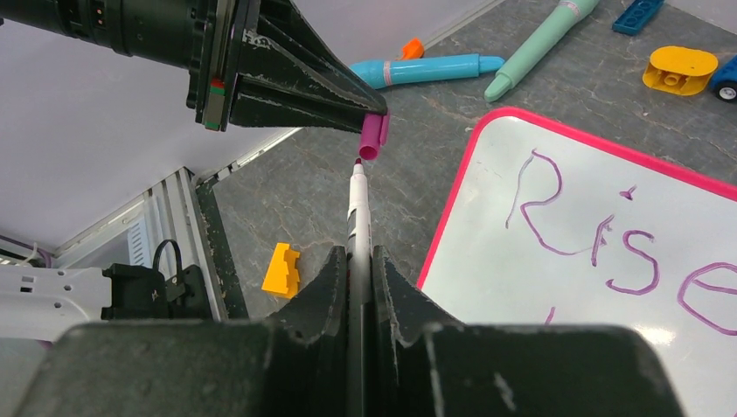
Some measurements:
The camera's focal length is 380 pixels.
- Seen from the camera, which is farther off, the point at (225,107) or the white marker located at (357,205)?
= point at (225,107)
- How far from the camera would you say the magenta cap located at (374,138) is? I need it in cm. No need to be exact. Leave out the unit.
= 20
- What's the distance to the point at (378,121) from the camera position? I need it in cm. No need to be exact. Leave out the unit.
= 21
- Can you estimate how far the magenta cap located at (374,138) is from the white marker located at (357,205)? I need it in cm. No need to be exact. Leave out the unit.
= 6
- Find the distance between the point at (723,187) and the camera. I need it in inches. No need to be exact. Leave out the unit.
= 7
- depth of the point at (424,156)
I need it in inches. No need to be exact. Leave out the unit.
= 21
